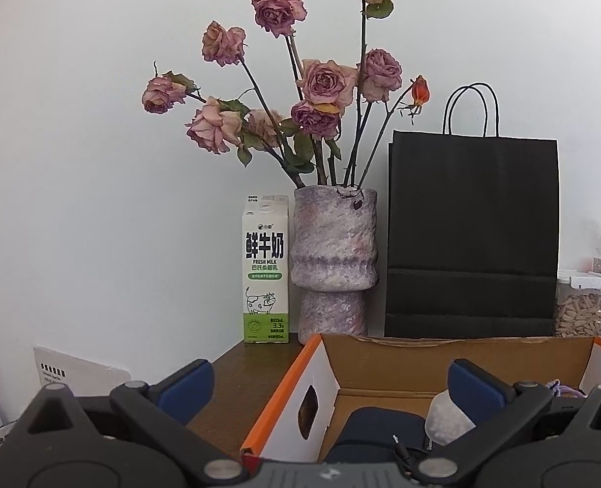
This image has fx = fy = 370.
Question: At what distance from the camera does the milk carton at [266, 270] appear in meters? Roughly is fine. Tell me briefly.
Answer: Roughly 0.56 m from the viewpoint.

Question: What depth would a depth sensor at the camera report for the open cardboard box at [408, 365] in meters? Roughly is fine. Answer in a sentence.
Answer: The depth is 0.36 m.

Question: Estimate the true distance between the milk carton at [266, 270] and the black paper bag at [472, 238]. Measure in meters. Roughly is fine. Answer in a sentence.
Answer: That's roughly 0.31 m.

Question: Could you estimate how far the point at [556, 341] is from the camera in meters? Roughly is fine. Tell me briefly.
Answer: Depth: 0.32 m.

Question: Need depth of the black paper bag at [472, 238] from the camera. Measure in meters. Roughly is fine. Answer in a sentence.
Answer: The black paper bag at [472, 238] sits about 0.47 m away.

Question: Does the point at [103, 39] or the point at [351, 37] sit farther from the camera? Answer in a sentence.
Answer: The farther one is the point at [103, 39].

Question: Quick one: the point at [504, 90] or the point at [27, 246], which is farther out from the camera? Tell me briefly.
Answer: Farther: the point at [27, 246]

